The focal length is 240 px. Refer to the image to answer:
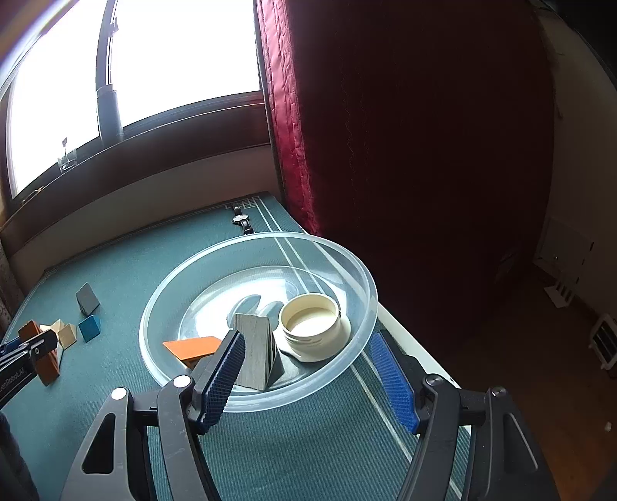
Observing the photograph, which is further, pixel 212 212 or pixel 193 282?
pixel 212 212

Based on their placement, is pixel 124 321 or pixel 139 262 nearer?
pixel 124 321

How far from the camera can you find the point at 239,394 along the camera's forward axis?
0.160m

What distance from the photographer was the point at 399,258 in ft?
1.526

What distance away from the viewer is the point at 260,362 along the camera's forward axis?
0.167m

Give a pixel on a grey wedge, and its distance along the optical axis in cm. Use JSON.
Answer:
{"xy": [255, 347], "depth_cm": 16.9}

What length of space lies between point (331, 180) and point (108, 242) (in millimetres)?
568

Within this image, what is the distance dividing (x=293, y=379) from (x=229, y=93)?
746 mm

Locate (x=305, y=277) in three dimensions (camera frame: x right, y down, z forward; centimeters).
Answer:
(-0.5, 0.8, 27.7)

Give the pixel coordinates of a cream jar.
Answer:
(312, 328)

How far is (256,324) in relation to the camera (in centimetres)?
17.3

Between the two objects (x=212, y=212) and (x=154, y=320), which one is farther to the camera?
(x=212, y=212)

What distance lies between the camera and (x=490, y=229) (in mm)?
573

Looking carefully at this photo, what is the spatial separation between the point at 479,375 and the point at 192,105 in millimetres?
1386

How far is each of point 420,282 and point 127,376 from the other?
0.584 m

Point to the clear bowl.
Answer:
[359,270]

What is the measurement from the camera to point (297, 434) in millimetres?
134

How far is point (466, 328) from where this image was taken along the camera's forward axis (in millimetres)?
834

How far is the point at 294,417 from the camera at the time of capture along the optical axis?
0.478ft

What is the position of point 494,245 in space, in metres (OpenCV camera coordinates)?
(0.632, -0.087, 0.630)

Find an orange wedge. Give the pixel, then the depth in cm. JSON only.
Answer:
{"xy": [193, 347], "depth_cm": 16.5}
